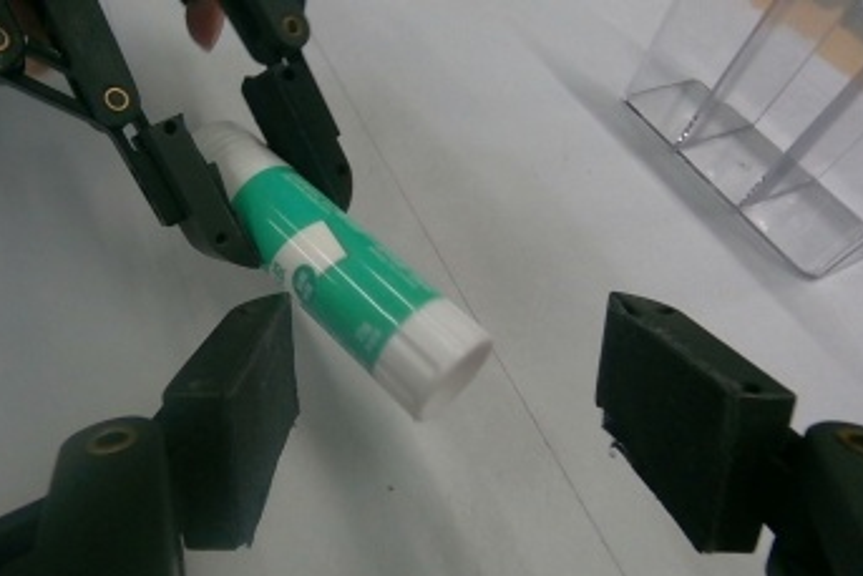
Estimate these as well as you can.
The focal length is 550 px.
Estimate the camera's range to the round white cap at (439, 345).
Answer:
4.5 in
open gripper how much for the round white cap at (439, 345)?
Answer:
0.9 in
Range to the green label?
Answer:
4.7 in
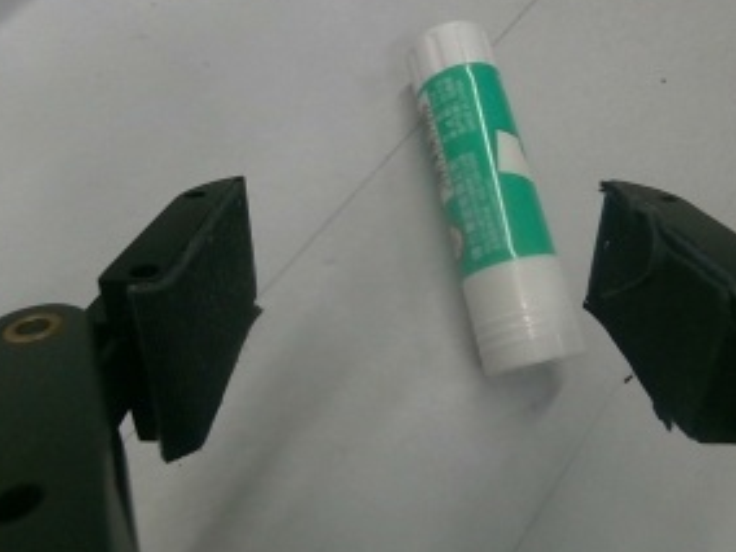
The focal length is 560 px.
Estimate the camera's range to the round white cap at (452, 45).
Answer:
6.2 in
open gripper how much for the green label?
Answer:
0.9 in
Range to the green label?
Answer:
5.7 in
